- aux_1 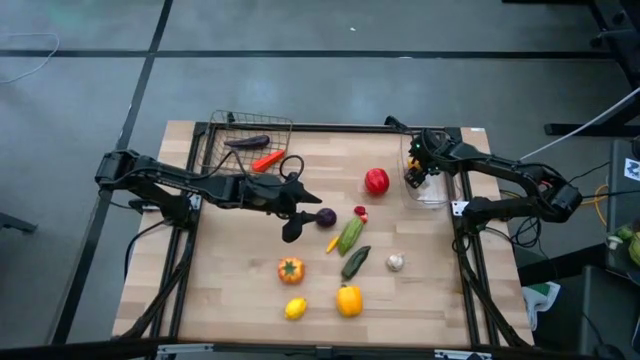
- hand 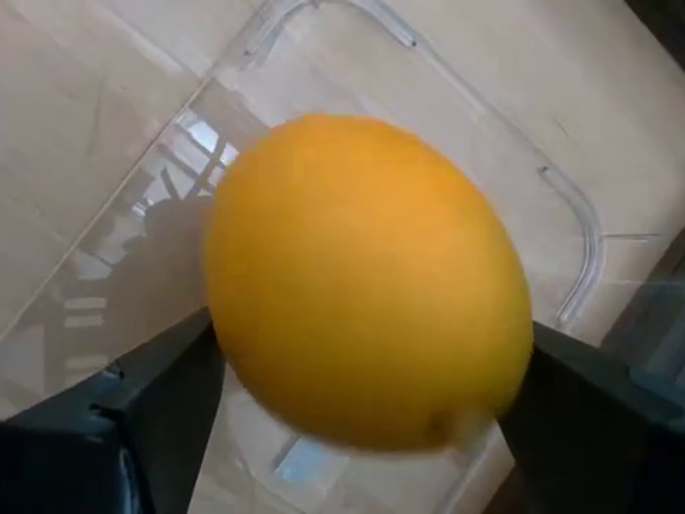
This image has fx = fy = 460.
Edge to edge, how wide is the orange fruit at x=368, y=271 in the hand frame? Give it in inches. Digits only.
2.2
